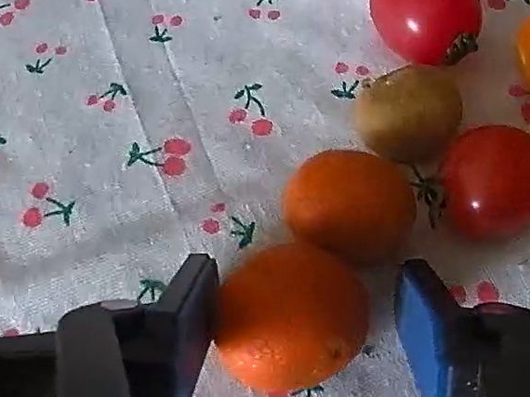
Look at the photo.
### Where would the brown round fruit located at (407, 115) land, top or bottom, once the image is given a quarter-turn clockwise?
bottom

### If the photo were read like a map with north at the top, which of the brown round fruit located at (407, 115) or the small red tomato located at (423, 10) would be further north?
the small red tomato

